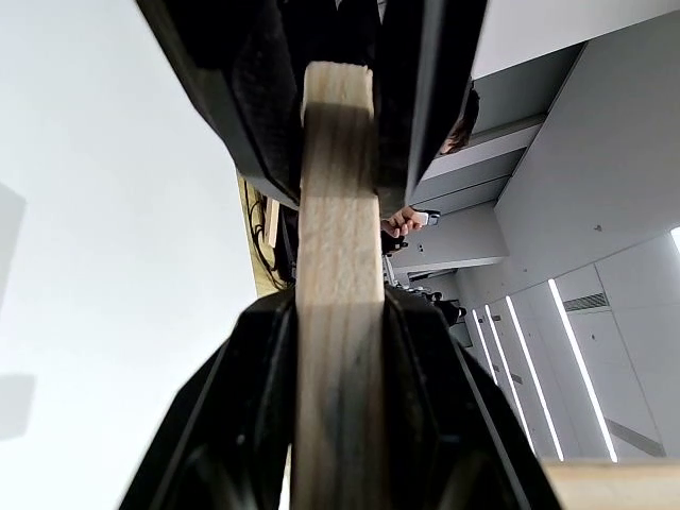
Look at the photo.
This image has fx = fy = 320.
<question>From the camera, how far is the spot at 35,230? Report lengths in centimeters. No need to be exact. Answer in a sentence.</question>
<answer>The camera sees the spot at 35,230 at a depth of 19 centimeters.</answer>
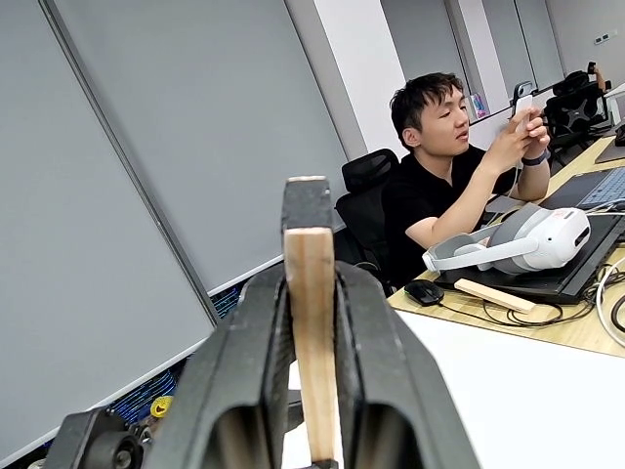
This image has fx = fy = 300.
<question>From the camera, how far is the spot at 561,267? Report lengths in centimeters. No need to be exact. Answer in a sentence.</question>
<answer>The camera sees the spot at 561,267 at a depth of 53 centimeters.</answer>
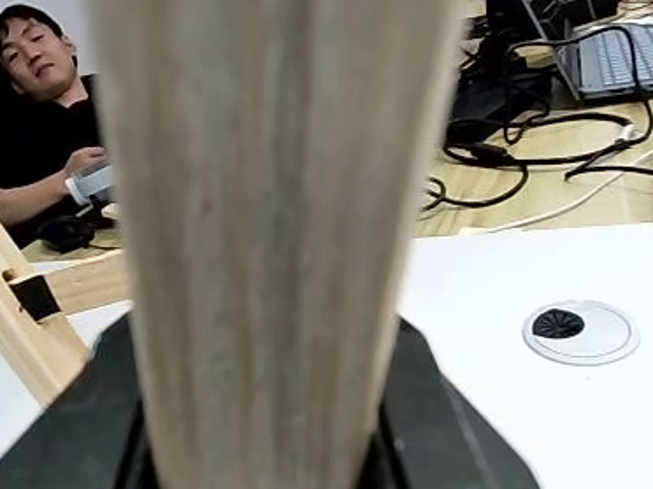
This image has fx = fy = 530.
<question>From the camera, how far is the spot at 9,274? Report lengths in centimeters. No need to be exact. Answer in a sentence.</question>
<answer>The camera sees the spot at 9,274 at a depth of 23 centimeters.</answer>
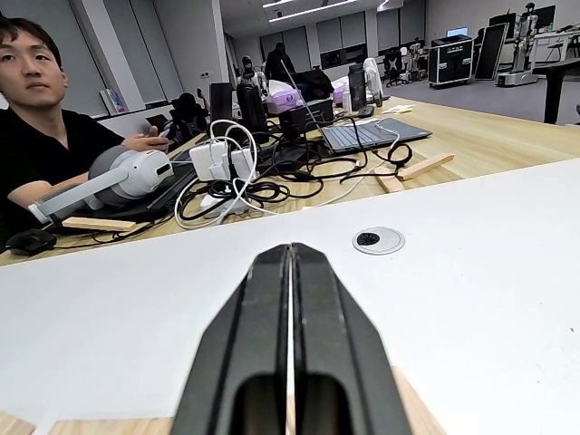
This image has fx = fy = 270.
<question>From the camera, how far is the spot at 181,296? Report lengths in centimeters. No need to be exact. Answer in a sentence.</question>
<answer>The camera sees the spot at 181,296 at a depth of 31 centimeters.</answer>
